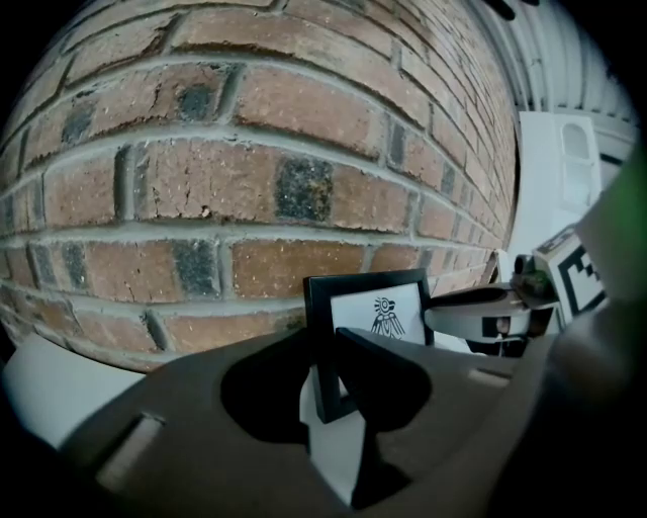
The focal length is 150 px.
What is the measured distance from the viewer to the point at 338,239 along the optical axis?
11.9cm

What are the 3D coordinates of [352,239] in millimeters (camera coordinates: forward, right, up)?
(125, 24, 15)

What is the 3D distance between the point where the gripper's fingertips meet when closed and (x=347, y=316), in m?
0.014

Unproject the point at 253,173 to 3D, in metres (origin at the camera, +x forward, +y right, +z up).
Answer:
(0.080, -0.041, 0.050)

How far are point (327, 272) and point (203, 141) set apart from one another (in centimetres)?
12.4

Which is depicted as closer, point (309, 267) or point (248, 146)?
point (248, 146)

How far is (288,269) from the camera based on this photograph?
0.110 meters

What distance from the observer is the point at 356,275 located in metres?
0.122

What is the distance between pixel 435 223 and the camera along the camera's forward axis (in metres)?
0.172

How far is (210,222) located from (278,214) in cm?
4.2

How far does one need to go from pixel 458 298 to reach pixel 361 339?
5.54 inches

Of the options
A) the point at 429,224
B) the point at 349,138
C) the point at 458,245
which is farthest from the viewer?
the point at 458,245

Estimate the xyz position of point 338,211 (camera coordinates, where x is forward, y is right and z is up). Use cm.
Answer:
(11.1, 1.1, 3.4)

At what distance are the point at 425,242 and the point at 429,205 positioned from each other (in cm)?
4.6

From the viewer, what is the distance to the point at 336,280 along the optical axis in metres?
0.114

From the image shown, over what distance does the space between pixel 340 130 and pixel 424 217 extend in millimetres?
133

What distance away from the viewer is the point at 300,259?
0.367 feet

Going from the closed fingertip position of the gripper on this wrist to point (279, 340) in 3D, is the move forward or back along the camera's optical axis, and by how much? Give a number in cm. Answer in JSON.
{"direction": "back", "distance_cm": 3.8}

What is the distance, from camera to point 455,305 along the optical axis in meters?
0.127

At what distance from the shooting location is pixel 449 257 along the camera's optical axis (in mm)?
228

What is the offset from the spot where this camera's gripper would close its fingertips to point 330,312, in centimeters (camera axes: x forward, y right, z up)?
(-0.2, -0.3, 1.3)

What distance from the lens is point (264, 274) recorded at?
0.341 ft

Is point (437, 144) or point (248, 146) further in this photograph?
point (437, 144)

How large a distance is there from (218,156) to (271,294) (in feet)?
0.324

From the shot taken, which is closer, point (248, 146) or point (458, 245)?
point (248, 146)

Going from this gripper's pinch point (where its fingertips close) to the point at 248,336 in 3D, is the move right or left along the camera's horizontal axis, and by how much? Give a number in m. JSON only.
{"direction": "left", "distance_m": 0.072}

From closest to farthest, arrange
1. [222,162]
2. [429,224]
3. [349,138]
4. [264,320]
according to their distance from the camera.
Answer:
[222,162] → [349,138] → [264,320] → [429,224]
